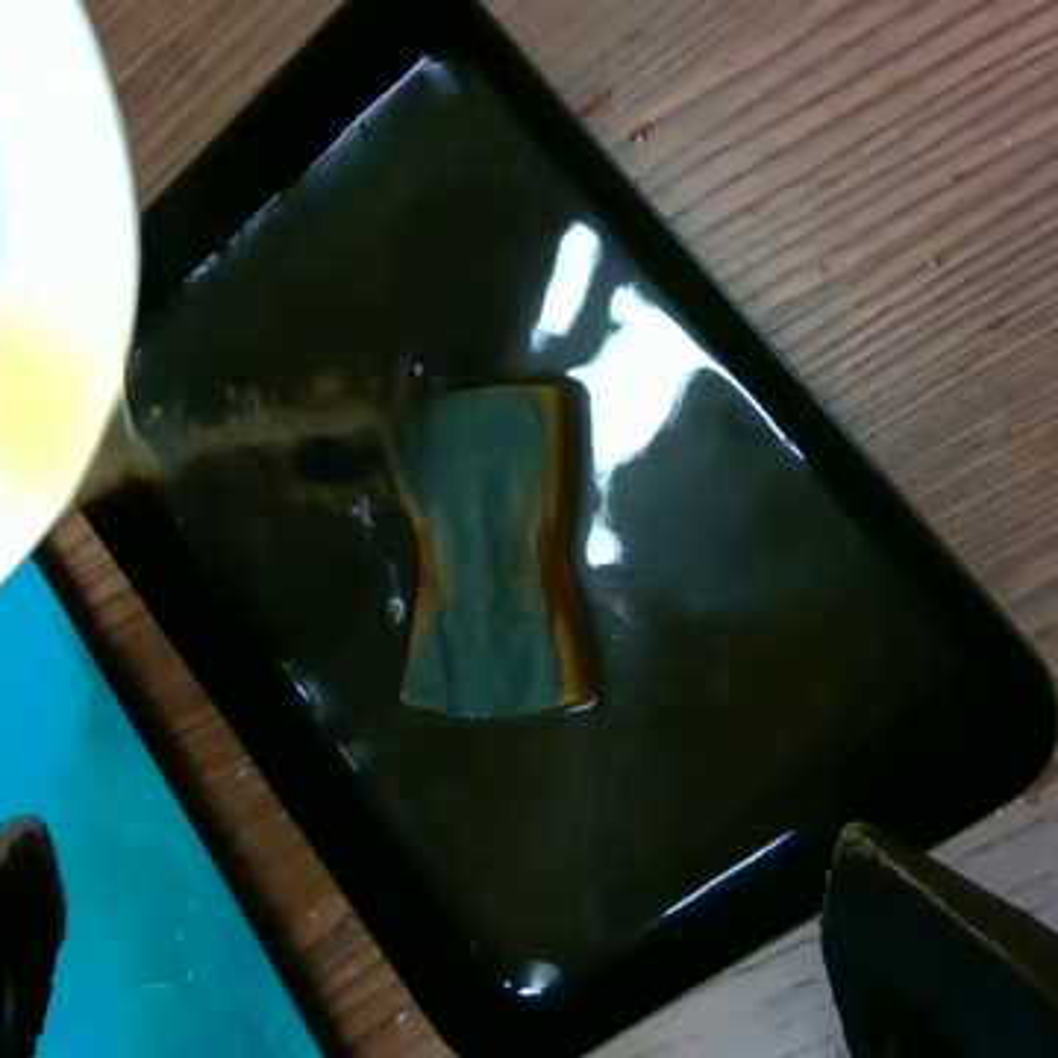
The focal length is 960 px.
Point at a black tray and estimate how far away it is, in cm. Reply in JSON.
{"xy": [742, 739], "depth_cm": 27.5}
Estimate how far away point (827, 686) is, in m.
0.268
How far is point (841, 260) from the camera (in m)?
0.266
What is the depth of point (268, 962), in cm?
31.7
